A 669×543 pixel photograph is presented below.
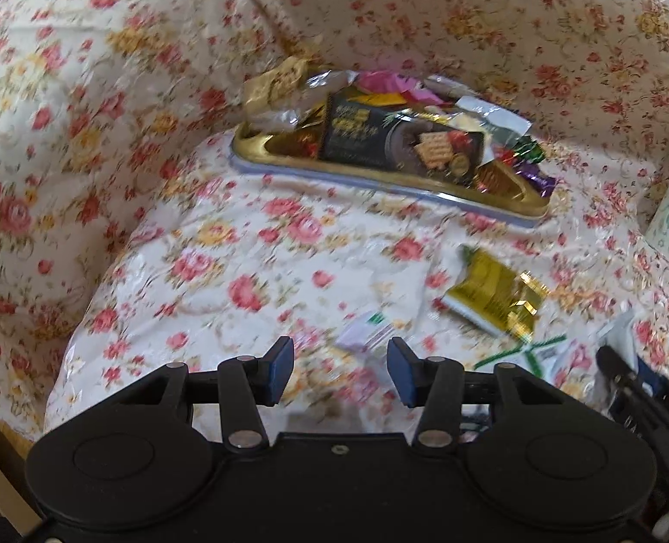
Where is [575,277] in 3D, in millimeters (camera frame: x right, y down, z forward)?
(221, 6, 236)

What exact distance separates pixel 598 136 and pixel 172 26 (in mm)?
525

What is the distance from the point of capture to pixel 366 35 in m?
0.315

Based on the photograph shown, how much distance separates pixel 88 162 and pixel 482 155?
33.1 cm

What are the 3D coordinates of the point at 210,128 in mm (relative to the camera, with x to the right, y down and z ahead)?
(-134, -153, 305)

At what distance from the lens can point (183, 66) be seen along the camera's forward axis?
22.6 cm

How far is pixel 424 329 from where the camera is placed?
0.688 feet

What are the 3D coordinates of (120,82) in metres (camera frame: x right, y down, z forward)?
(-0.169, -0.147, 0.177)

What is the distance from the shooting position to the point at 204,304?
0.687ft

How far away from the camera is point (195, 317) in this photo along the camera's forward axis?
204 millimetres

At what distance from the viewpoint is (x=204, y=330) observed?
0.200 meters

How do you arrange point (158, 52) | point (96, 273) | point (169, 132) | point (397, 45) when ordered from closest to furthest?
point (158, 52) → point (96, 273) → point (169, 132) → point (397, 45)

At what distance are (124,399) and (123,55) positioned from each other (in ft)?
0.822

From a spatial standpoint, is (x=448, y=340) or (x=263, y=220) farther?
(x=263, y=220)

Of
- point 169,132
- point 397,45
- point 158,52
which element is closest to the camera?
point 158,52

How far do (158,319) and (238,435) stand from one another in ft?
0.565

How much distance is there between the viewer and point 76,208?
0.192 metres

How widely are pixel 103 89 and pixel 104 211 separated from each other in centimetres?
11.1

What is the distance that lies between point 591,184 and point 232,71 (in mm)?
482

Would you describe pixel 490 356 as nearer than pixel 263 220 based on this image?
Yes

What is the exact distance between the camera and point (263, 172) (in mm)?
267

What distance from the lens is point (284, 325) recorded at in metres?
0.206

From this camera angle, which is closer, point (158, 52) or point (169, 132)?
point (158, 52)
